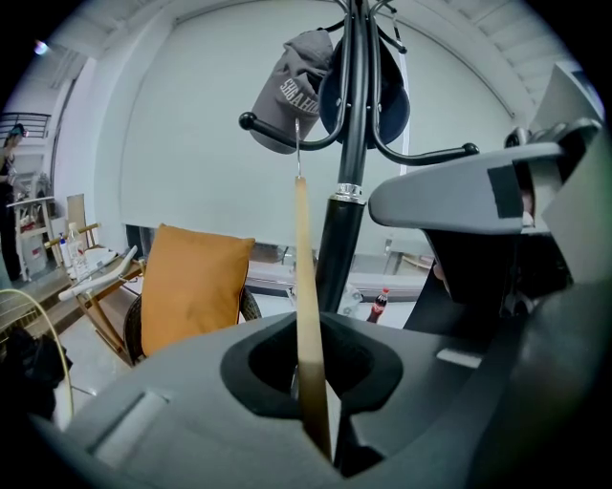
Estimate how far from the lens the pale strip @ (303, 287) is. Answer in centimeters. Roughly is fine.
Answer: 10 centimeters
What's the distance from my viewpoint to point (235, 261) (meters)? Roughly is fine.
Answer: 0.43 meters
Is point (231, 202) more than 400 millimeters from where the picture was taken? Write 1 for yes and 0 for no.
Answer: 1
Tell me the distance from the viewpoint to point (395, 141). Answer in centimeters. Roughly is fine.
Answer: 54 centimeters
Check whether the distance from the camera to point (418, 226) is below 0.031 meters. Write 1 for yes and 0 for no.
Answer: 0
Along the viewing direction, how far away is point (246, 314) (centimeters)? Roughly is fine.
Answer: 44 centimeters
